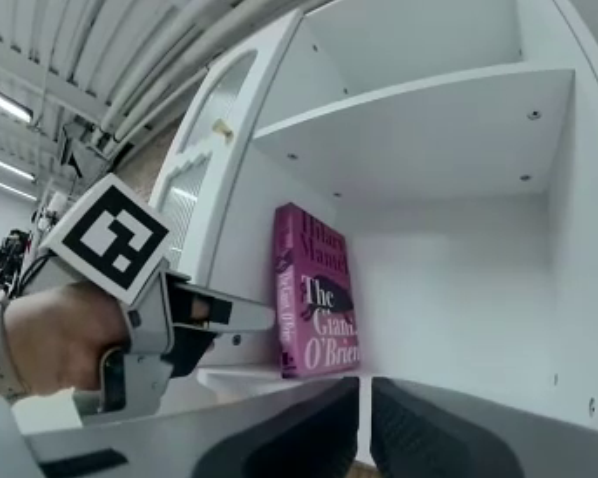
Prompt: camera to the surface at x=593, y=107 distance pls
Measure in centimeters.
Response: 10.8

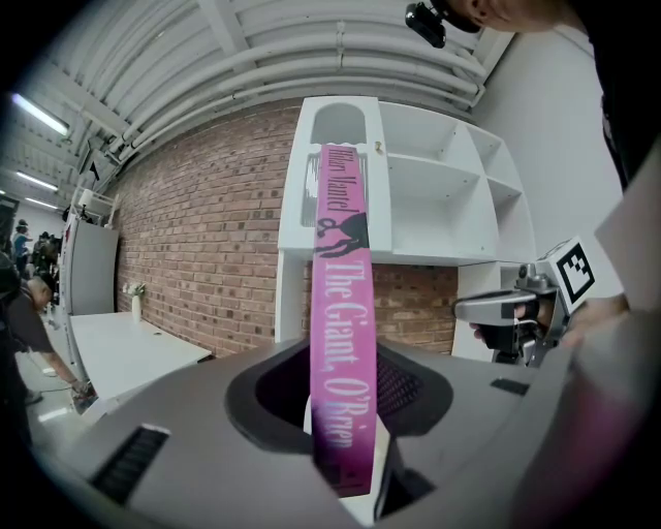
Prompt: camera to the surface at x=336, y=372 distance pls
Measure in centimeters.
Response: 7.4

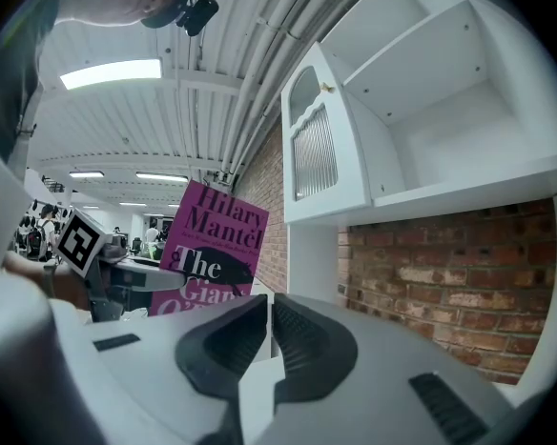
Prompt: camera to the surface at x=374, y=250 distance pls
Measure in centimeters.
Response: 49.6

